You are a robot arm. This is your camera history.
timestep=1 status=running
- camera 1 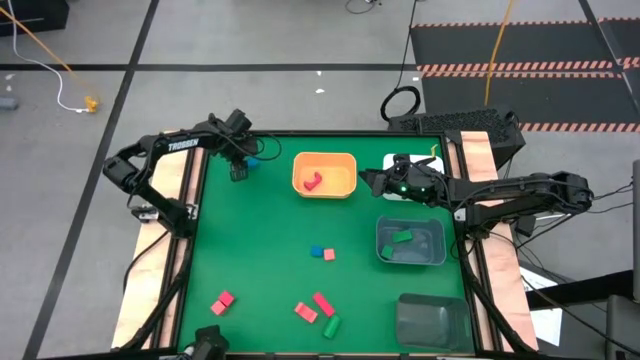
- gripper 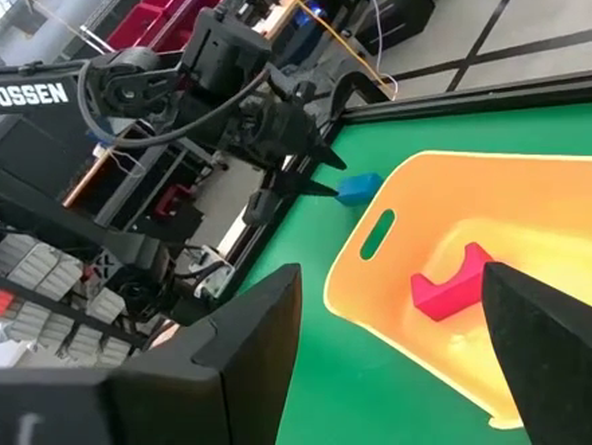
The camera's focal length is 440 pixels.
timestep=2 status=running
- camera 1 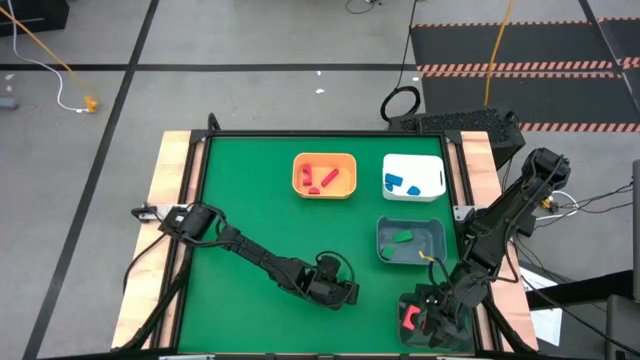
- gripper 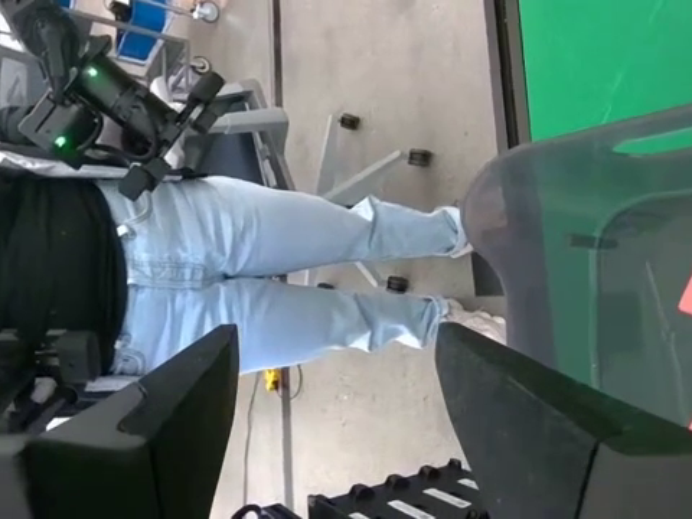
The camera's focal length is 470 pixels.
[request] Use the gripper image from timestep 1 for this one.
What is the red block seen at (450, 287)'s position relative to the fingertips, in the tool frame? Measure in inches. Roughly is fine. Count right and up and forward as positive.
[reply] +2, -4, +7
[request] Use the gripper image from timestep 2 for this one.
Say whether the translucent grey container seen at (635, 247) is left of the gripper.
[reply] no
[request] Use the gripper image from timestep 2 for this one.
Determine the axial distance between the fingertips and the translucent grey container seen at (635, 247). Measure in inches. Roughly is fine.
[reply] 3
